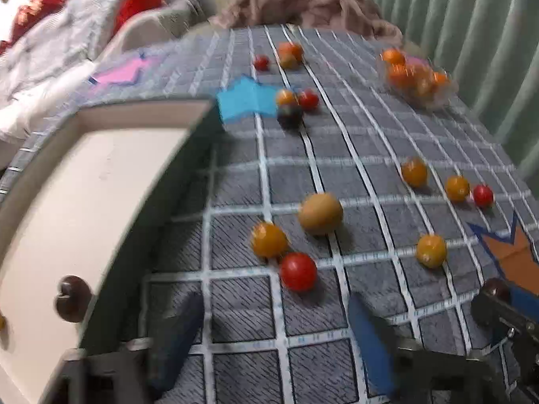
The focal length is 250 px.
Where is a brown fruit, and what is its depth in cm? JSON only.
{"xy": [321, 213], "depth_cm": 13.8}
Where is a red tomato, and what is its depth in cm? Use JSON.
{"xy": [297, 271], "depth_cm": 12.4}
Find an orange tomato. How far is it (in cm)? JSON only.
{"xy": [269, 239], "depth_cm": 13.4}
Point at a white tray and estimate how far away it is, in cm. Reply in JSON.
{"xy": [74, 205], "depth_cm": 16.0}
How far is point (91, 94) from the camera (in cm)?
29.7
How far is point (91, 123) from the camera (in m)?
0.212
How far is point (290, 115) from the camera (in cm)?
19.9
